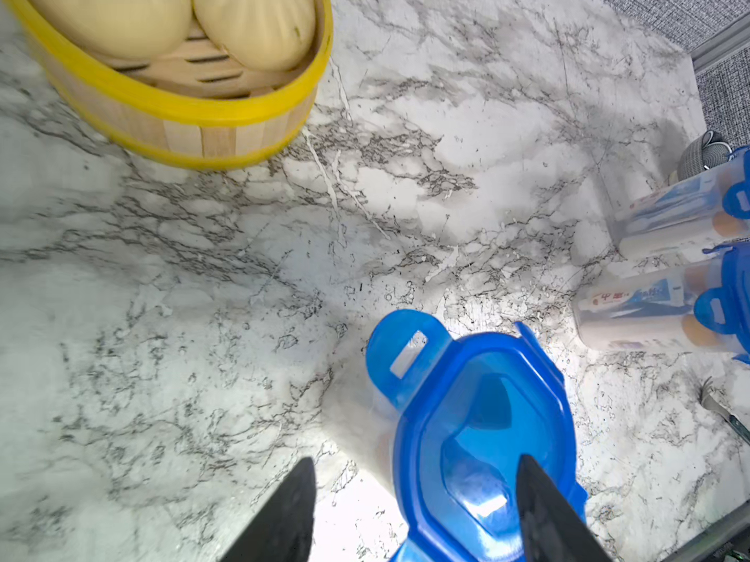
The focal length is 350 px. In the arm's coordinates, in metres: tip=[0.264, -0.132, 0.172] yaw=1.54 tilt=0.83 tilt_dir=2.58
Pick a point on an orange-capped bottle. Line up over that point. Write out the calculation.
Orange-capped bottle: at (693, 328)
Spot straight below the gripper: (383, 457)
Gap right in the picture ≈ 0.284 m
Gap up in the picture ≈ 0.049 m
Picture right, in the arm's axes = (cos(yaw), sin(yaw)) = (cos(1.54), sin(1.54)) = (0.031, 1.000)
Picture up, in the arm's axes = (-sin(yaw), cos(yaw)) = (-1.000, 0.031)
Move = gap right * picture right + gap up * picture up = 0.284 * (0.031, 1.000) + 0.049 * (-1.000, 0.031) = (-0.040, 0.286) m
Target = tip + move = (0.264, -0.132) + (-0.040, 0.286) = (0.224, 0.154) m
Length of the move = sqrt((-0.040)^2 + 0.286^2) = 0.289 m
Lined up before moving (within 0.02 m)? 0.289 >= 0.02, so no
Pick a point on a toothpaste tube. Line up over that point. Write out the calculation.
Toothpaste tube: at (640, 296)
Spot straight below the gripper: (383, 457)
Gap right in the picture ≈ 0.284 m
Gap up in the picture ≈ 0.078 m
Picture right, in the arm's axes = (cos(yaw), sin(yaw)) = (cos(1.54), sin(1.54)) = (0.031, 1.000)
Picture up, in the arm's axes = (-sin(yaw), cos(yaw)) = (-1.000, 0.031)
Move = gap right * picture right + gap up * picture up = 0.284 * (0.031, 1.000) + 0.078 * (-1.000, 0.031) = (-0.069, 0.286) m
Target = tip + move = (0.264, -0.132) + (-0.069, 0.286) = (0.195, 0.154) m
Length of the move = sqrt((-0.069)^2 + 0.286^2) = 0.294 m
Lined up before moving (within 0.02 m)? 0.294 >= 0.02, so no
